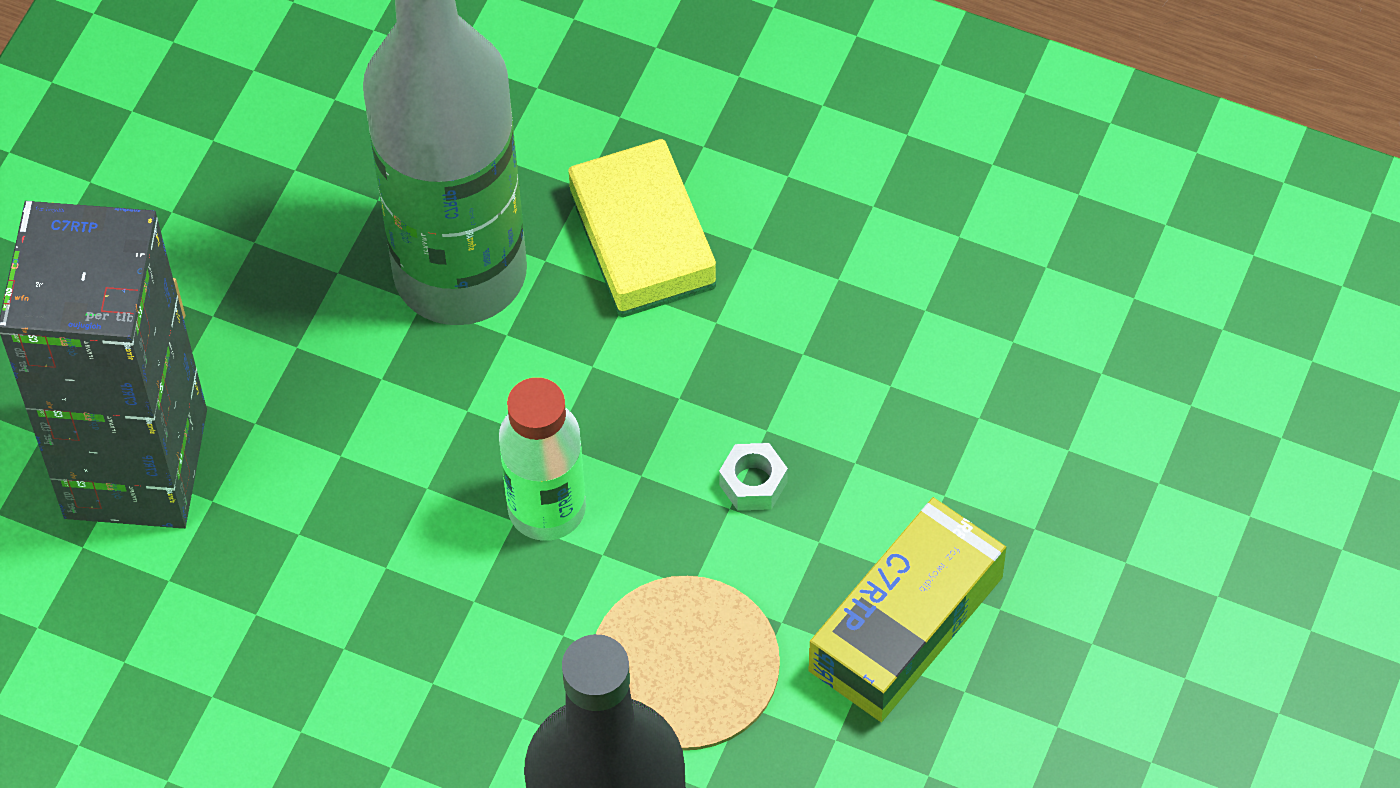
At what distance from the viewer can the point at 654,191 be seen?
7.039ft

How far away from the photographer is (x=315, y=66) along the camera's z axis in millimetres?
2224

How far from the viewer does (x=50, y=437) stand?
6.555ft

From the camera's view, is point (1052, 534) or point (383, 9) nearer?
point (1052, 534)

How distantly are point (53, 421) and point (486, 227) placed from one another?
0.838 feet

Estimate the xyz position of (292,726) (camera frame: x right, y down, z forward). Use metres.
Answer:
(-0.215, 0.176, 2.020)

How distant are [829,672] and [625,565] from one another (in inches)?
5.18

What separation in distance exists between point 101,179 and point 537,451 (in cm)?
35.8

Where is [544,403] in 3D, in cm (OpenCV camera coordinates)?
(-8.1, 0.5, 198.0)

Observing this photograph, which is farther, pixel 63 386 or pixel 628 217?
pixel 628 217

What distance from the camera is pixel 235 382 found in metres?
2.122

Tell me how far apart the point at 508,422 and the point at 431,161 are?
142 mm

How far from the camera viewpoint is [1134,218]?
216.6 centimetres

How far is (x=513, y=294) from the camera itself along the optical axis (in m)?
2.141

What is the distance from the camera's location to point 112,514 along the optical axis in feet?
6.792

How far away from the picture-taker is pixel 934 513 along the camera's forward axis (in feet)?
6.670
